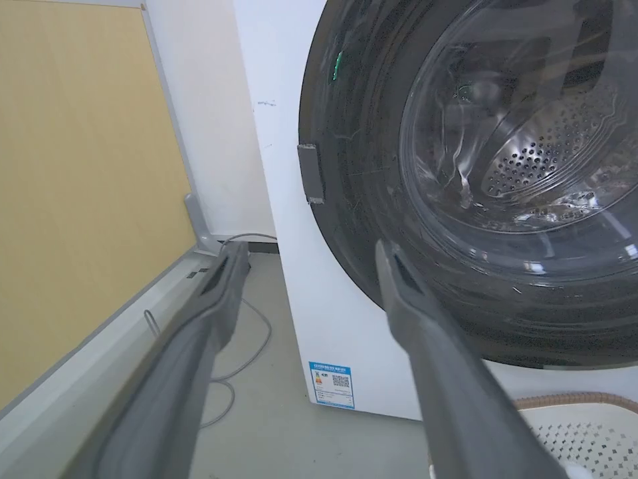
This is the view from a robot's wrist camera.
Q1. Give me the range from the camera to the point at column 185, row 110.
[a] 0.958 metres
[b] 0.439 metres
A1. [a] 0.958 metres

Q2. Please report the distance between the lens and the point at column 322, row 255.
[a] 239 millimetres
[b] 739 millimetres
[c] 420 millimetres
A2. [c] 420 millimetres

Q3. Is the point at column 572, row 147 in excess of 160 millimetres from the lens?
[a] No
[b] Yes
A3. [b] Yes

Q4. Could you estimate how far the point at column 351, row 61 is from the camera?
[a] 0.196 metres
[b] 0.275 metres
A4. [b] 0.275 metres

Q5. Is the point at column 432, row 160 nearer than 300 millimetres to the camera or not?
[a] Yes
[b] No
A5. [b] No

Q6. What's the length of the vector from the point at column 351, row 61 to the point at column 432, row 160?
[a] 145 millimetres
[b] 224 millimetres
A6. [a] 145 millimetres

